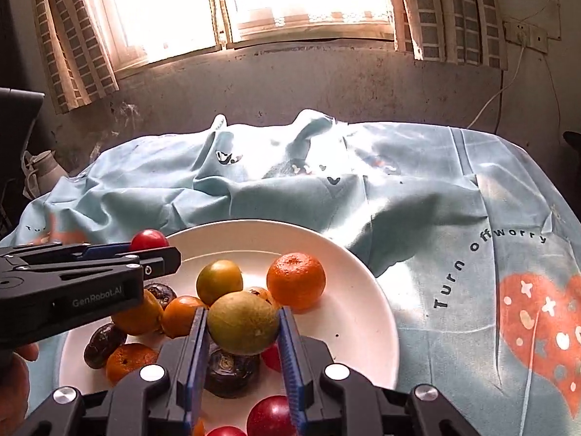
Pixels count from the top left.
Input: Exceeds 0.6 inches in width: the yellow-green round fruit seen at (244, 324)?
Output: Yes
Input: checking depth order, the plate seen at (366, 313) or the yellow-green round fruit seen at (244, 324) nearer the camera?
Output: The yellow-green round fruit is the nearer one.
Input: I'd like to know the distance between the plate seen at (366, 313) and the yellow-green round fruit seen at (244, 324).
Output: Close to 13.1 centimeters.
